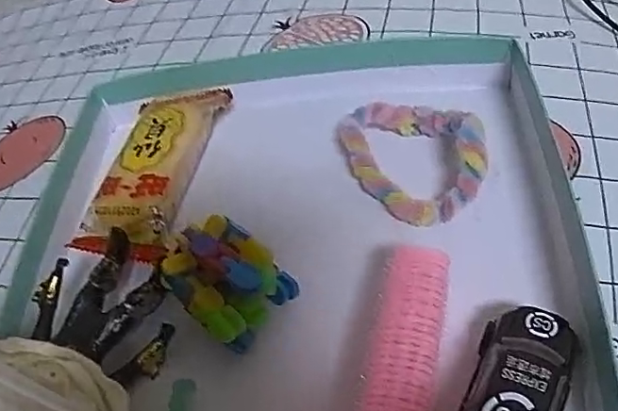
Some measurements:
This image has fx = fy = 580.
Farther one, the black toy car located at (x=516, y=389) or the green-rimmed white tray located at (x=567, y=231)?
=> green-rimmed white tray
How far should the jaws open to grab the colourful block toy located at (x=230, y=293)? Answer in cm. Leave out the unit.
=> 4.4
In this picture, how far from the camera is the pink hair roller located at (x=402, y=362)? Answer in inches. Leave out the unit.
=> 7.2
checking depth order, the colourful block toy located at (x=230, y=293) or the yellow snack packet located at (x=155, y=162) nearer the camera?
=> colourful block toy
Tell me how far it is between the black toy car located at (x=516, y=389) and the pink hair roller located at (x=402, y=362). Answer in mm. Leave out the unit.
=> 37
